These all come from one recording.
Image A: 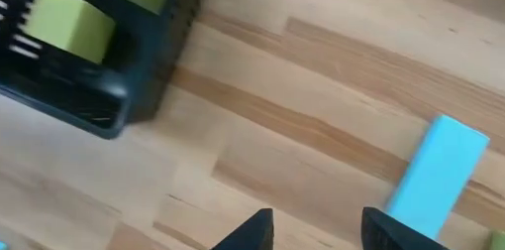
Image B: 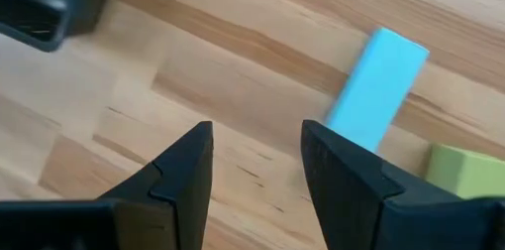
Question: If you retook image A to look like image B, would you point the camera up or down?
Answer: Down

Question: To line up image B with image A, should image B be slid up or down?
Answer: Down

